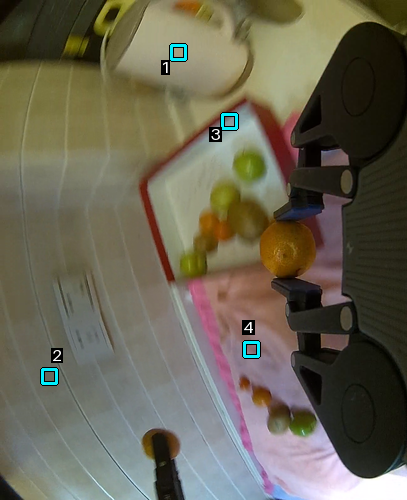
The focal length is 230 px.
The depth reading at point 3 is 31.8 centimetres.
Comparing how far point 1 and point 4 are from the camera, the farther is point 4.
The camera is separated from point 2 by 31.3 centimetres.
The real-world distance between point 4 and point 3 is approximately 40.8 centimetres.
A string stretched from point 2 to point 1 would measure 61.2 centimetres.
